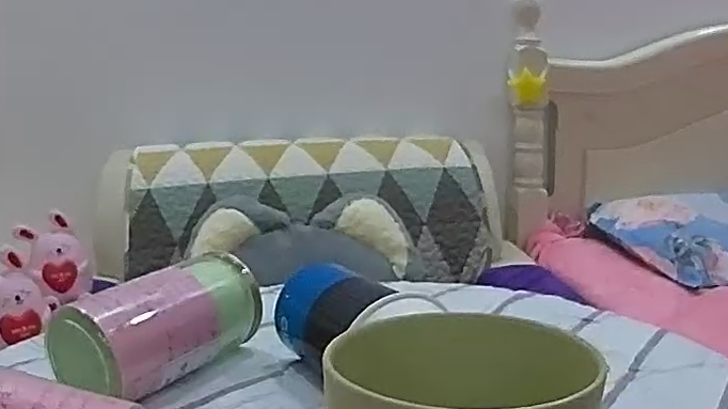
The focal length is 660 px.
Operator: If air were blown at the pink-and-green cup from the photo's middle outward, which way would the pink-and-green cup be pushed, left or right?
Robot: left
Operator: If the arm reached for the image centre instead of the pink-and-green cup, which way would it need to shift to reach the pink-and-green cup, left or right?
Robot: left
